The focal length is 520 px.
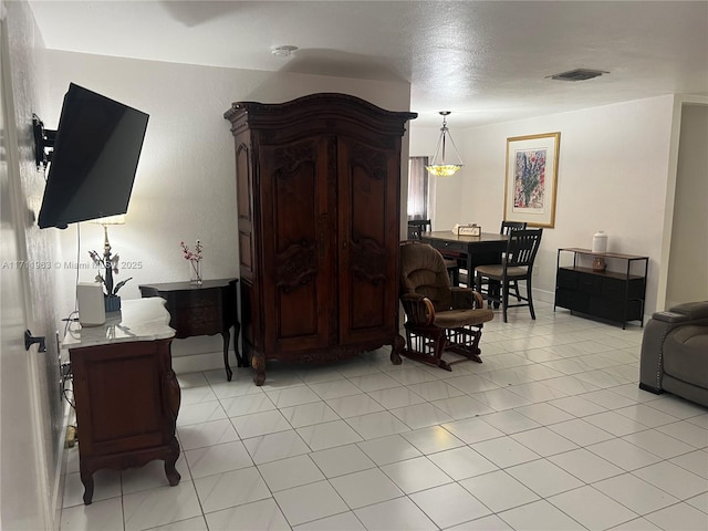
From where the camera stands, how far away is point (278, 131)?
3.60 m

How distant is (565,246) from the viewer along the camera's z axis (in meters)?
6.31

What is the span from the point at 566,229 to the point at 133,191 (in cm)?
491

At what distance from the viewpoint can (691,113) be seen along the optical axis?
5449mm

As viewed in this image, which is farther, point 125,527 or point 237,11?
point 237,11

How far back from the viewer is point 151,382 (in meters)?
2.46

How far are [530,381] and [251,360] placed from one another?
2.12 meters

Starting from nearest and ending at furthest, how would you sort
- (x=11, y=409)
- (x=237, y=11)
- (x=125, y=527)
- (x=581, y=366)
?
(x=11, y=409) < (x=125, y=527) < (x=237, y=11) < (x=581, y=366)

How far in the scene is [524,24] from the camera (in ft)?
9.59

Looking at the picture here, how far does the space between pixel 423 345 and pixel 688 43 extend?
2854 mm

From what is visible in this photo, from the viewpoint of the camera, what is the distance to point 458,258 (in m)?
6.34

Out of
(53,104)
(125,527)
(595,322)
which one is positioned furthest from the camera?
(595,322)

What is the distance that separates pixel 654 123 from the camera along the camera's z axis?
5219mm

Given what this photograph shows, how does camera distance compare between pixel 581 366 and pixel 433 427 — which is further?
pixel 581 366

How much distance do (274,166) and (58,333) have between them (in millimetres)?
1725

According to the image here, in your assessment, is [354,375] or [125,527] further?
[354,375]

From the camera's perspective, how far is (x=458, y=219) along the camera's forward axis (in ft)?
27.0

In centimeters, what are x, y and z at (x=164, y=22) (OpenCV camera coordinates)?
(-105, -135, 287)

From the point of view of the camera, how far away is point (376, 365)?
4262 mm

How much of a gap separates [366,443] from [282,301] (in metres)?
1.28

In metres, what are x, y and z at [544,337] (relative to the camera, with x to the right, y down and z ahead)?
(1.87, 0.71, 5.07)

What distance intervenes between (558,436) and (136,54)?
366 centimetres

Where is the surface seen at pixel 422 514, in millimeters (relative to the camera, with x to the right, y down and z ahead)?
(300, 1099, 2277)
